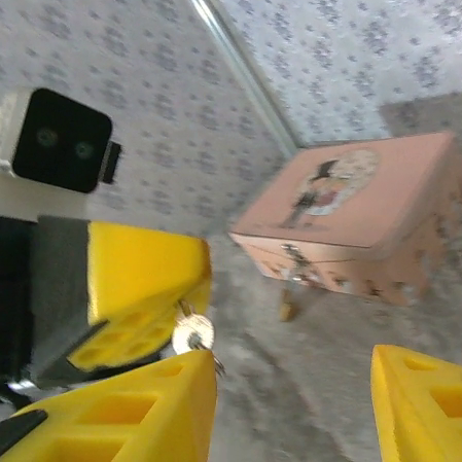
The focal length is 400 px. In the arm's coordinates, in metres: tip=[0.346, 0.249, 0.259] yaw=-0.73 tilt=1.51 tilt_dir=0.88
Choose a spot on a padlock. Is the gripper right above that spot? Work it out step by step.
Padlock: at (288, 307)
Where the gripper would land: below the image
Offset right in the image ≈ -0.121 m
Offset up in the image ≈ 0.285 m
Image right, in the arm's axes = (cos(yaw), sin(yaw)) = (cos(-0.73), sin(-0.73)) = (0.745, -0.667)
Image up, in the arm's axes = (-sin(yaw), cos(yaw)) = (0.667, 0.745)
Move = offset right × image right + offset up × image up = -0.121 × (0.745, -0.667) + 0.285 × (0.667, 0.745) = (0.100, 0.293) m
New position = tip + move = (0.346, 0.249) + (0.100, 0.293) = (0.446, 0.542) m
Length of the move = √(0.100² + 0.293²) = 0.310 m
Lined up (within 0.02 m)? 0.310 ≥ 0.02, so no
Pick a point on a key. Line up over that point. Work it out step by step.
Key: at (193, 331)
Where the gripper would land: below the image
Offset right in the image ≈ -0.022 m
Offset up in the image ≈ 0.011 m
Image right, in the arm's axes = (cos(yaw), sin(yaw)) = (cos(-0.73), sin(-0.73)) = (0.745, -0.667)
Image up, in the arm's axes = (-sin(yaw), cos(yaw)) = (0.667, 0.745)
Move = offset right × image right + offset up × image up = -0.022 × (0.745, -0.667) + 0.011 × (0.667, 0.745) = (-0.009, 0.023) m
New position = tip + move = (0.346, 0.249) + (-0.009, 0.023) = (0.337, 0.272) m
Length of the move = √((-0.009)² + 0.023²) = 0.025 m
Lined up already (within 0.02 m)? 0.025 ≥ 0.02, so no
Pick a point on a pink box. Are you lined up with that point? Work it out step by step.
Pink box: at (370, 200)
Where the gripper would land: below the image
Offset right in the image ≈ 0.017 m
Offset up in the image ≈ 0.290 m
Image right, in the arm's axes = (cos(yaw), sin(yaw)) = (cos(-0.73), sin(-0.73)) = (0.745, -0.667)
Image up, in the arm's axes = (-sin(yaw), cos(yaw)) = (0.667, 0.745)
Move = offset right × image right + offset up × image up = 0.017 × (0.745, -0.667) + 0.290 × (0.667, 0.745) = (0.206, 0.205) m
New position = tip + move = (0.346, 0.249) + (0.206, 0.205) = (0.552, 0.454) m
Length of the move = √(0.206² + 0.205²) = 0.291 m
Lined up (within 0.02 m)? 0.291 ≥ 0.02, so no
